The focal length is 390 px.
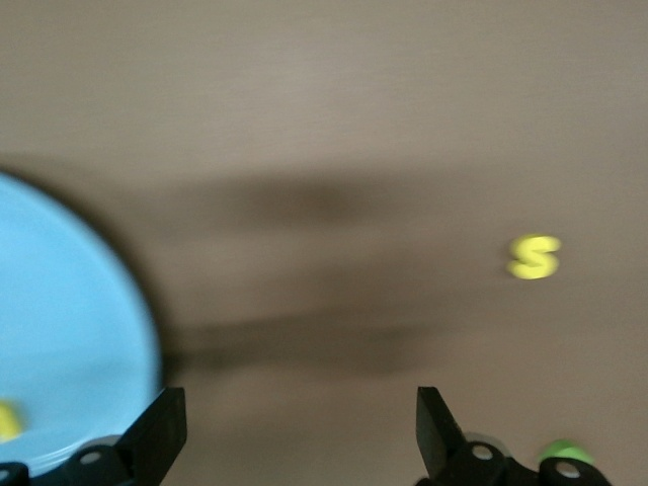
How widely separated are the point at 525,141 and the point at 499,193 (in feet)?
0.099

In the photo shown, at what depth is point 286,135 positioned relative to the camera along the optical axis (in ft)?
0.662

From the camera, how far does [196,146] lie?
0.200 m

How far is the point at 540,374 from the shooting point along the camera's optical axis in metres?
0.244

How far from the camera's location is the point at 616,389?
0.250 m

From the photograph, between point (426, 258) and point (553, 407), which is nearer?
point (426, 258)

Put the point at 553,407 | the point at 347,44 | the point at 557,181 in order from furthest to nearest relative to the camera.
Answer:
the point at 553,407 → the point at 557,181 → the point at 347,44

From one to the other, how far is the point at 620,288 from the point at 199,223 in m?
0.247

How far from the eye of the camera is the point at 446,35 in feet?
0.635

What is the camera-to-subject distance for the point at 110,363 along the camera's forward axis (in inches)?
8.60

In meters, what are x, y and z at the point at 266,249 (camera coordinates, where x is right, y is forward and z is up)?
(-0.033, 0.215, -0.001)

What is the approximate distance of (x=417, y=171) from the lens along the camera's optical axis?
20.9 cm

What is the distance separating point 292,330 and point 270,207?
73 mm

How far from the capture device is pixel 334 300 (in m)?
0.225

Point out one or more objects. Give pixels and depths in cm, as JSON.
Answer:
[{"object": "blue plate", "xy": [71, 334], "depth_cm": 21.4}]

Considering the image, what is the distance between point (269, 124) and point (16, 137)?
126mm

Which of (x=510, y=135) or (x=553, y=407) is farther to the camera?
(x=553, y=407)

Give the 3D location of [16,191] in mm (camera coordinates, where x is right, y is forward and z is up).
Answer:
(-149, 186, 27)
